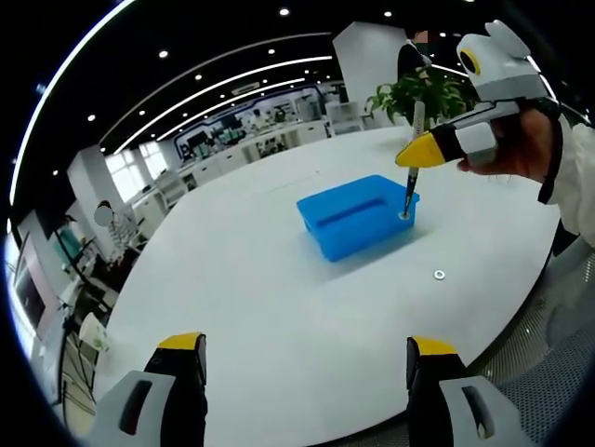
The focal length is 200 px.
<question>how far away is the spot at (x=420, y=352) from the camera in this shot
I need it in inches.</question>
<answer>3.0</answer>
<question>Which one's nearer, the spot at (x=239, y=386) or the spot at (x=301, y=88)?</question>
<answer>spot at (x=239, y=386)</answer>
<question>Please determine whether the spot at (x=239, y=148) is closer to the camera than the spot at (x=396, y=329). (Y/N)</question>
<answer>N</answer>
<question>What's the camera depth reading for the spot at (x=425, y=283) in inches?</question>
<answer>7.9</answer>
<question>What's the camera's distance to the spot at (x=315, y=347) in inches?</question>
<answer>7.1</answer>
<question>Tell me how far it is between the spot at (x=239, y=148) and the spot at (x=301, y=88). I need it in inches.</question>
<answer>149.6</answer>
